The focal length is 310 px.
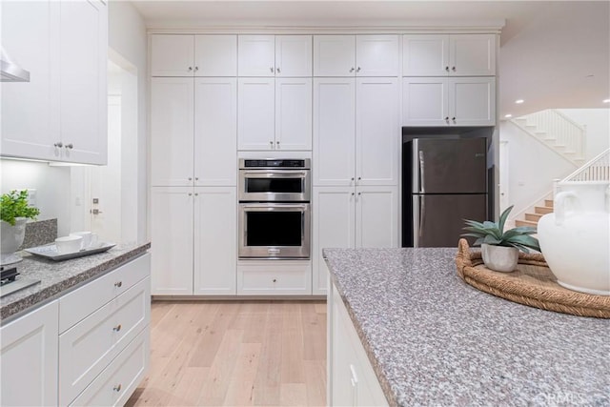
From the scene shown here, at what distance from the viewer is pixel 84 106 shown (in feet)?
5.31

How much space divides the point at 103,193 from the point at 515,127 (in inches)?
350

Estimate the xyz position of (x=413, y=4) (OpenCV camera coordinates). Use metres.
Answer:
(0.95, -1.75, 2.73)

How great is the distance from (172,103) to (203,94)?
0.30 m

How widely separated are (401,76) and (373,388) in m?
2.97

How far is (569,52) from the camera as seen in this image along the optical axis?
151 inches

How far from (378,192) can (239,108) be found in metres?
1.56

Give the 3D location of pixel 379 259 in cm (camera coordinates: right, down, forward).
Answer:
(28, 21, 118)

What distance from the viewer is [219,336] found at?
2.37 metres

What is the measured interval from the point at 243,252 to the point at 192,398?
1444 mm

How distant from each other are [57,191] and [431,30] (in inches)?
130

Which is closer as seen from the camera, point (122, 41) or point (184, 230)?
point (122, 41)

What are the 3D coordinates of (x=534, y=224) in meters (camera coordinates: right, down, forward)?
(5.10, 0.47, 6.92)

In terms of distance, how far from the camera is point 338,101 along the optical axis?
300 cm

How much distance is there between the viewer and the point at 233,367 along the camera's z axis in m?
1.97

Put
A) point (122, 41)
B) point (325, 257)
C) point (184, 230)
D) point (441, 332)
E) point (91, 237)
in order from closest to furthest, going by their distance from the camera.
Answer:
point (441, 332)
point (325, 257)
point (91, 237)
point (122, 41)
point (184, 230)

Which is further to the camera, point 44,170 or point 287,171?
point 287,171

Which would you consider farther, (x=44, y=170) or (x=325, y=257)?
(x=44, y=170)

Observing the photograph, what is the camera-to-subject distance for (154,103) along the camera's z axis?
2.97 m

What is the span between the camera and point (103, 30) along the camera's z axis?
1790 mm

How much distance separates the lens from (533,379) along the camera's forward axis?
43cm

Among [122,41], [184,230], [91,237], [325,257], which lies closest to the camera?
[325,257]

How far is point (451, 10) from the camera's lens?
9.22 ft
